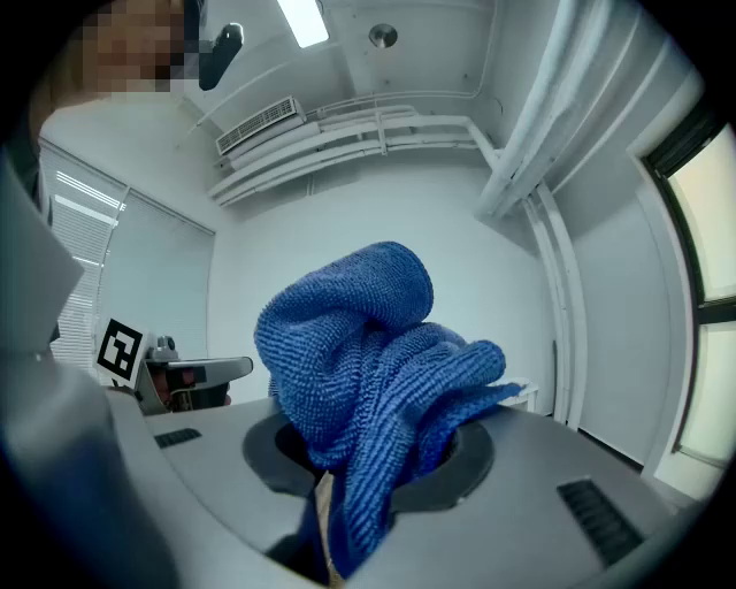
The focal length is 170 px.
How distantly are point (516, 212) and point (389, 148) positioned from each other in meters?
1.355

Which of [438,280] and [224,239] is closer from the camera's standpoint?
[438,280]

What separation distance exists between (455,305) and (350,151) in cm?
166.1

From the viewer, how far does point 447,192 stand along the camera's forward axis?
1.456m

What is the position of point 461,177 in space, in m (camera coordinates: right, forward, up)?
(0.935, 1.452, 1.180)

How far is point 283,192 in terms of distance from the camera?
5.947 ft

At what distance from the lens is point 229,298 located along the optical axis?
1.702 metres

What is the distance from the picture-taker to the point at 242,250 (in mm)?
1785

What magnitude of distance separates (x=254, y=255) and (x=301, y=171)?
1.037 metres

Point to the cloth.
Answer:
[368, 369]

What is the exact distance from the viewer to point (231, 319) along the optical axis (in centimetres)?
165.4

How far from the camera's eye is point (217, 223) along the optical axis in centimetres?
162.7

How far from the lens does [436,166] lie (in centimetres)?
151.9

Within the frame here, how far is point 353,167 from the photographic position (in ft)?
5.538

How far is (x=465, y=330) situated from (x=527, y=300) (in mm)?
644

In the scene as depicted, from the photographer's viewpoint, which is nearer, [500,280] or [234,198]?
[500,280]

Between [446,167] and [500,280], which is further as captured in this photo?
[446,167]

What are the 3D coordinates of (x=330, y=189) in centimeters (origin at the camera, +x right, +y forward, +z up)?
(-42.1, 168.9, 113.0)
